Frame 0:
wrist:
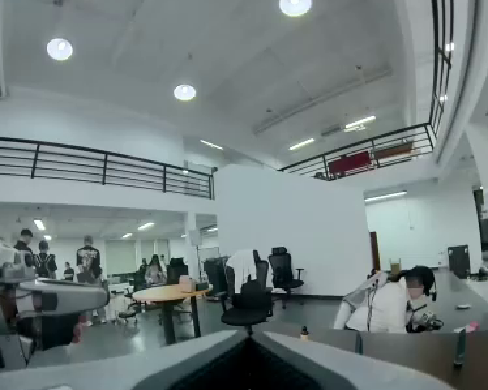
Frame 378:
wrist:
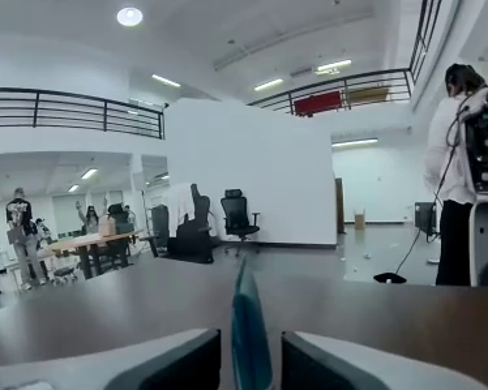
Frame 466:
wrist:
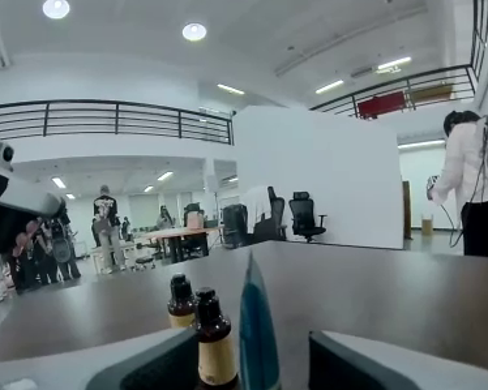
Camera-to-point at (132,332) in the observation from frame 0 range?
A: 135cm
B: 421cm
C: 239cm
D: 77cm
C
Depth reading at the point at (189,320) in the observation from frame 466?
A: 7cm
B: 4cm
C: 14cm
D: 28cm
C
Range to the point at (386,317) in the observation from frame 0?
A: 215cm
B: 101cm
B
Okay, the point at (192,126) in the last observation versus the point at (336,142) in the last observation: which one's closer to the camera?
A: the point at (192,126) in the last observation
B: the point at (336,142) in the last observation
B
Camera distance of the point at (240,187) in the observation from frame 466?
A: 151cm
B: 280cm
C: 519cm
C
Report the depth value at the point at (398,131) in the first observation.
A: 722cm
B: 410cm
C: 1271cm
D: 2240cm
B
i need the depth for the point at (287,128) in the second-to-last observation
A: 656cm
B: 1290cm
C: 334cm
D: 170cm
C
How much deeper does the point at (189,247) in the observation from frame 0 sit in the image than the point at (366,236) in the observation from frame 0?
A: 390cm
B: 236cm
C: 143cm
C
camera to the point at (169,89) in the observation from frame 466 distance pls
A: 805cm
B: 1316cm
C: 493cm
C
